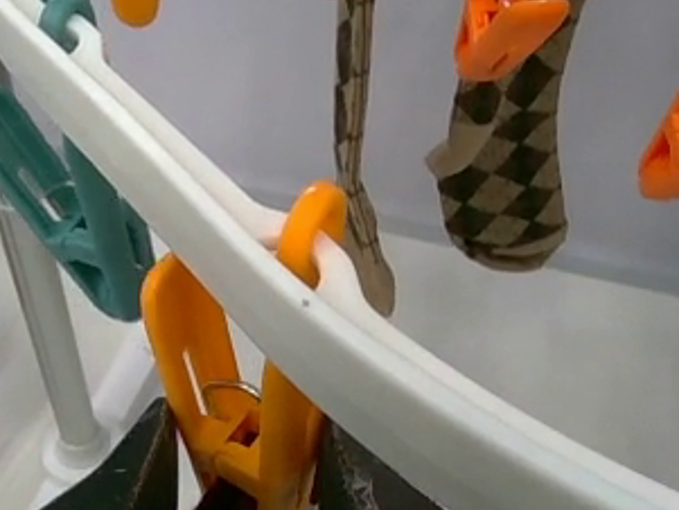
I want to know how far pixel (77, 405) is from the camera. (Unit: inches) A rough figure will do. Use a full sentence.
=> The camera sees pixel (77, 405) at a depth of 20in.
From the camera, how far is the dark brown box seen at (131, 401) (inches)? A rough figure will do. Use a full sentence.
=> The camera can't see the dark brown box from here.
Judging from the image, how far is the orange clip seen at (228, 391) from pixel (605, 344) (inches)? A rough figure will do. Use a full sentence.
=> The distance from the orange clip seen at (228, 391) to pixel (605, 344) is 23in.
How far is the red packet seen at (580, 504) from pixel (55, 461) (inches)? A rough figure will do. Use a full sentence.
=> This photo doesn't show any red packet.
